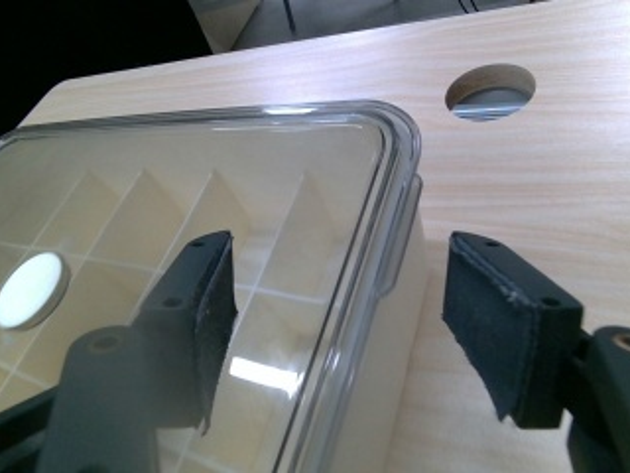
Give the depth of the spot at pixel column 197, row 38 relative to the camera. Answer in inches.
~52.7 in
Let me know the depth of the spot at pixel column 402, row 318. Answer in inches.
~6.6 in
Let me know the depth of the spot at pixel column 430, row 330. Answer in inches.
~7.5 in
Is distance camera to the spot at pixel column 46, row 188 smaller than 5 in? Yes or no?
no
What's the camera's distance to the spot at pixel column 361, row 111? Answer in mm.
~159 mm
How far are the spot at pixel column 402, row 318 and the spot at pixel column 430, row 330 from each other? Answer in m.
~0.030 m
